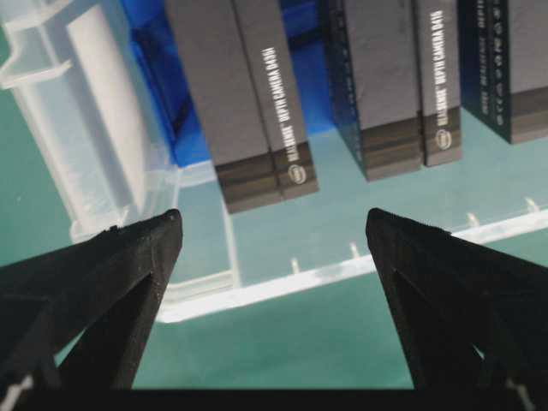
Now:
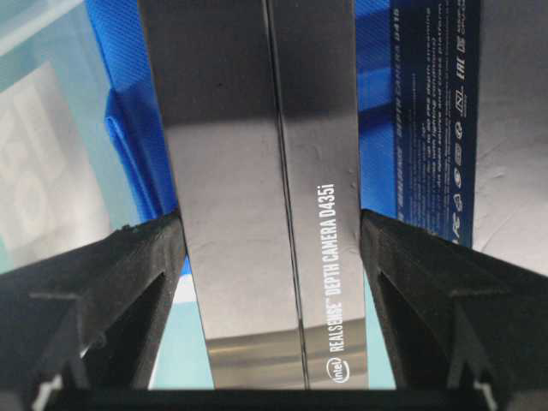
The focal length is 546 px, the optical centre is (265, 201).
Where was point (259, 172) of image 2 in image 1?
[222, 58]
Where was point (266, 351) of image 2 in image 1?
[239, 172]
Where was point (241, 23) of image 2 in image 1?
out of view
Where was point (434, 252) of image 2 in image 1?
on the gripper
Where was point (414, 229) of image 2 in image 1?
on the gripper
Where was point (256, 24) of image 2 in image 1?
out of view
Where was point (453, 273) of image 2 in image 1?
on the gripper
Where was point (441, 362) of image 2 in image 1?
on the gripper
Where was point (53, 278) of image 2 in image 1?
on the gripper
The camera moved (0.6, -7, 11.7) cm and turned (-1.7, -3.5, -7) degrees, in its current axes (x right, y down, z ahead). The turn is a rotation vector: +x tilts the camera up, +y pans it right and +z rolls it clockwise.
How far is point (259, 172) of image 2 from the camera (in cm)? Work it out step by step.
In image 1: (222, 58)
Lens distortion: small
Corrected for the turn = (222, 58) rotated by (1.7, 3.5, 7) degrees = (274, 39)
Disparity in y = 39 - 172 = -133 px
Pixels from centre = 39 - 201 = -162 px
Depth = (focal length * move down - pixels from centre * move ahead) / disparity = (546 * (-7) - (-162) * 11.7) / (-133) = (-3822 - (-1895.4)) / (-133) = -1926.6 / (-133) = 14.5 cm
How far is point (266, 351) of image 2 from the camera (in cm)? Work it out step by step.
In image 1: (239, 172)
Lens distortion: small
Corrected for the turn = (239, 172) rotated by (1.7, 3.5, 7) degrees = (277, 155)
Disparity in y = 155 - 351 = -196 px
Pixels from centre = 155 - 201 = -46 px
Depth = (focal length * move down - pixels from centre * move ahead) / disparity = (546 * (-7) - (-46) * 11.7) / (-196) = (-3822 - (-538.2)) / (-196) = -3283.8 / (-196) = 16.8 cm
